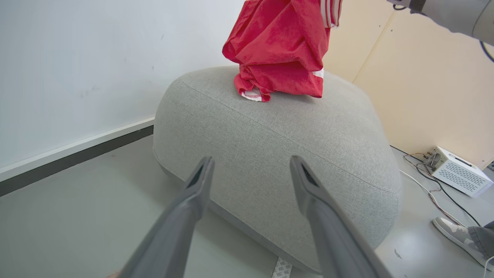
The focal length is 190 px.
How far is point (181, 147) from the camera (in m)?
0.415
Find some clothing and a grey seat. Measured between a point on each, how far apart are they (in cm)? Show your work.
Clothing: pixel (281, 50), depth ≈ 34.9 cm
Grey seat: pixel (278, 146), depth ≈ 33.9 cm
Difference across the image ≈ 18.1 cm
Depth difference = 34.9 - 33.9 = 1.0 cm
Total distance = √(difference across the image² + depth difference²) = √(18.1² + 1.0²) = 18.1 cm
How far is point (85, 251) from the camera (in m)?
0.368
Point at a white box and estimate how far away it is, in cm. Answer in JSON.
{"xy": [457, 170], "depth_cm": 108.3}
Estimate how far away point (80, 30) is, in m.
0.378
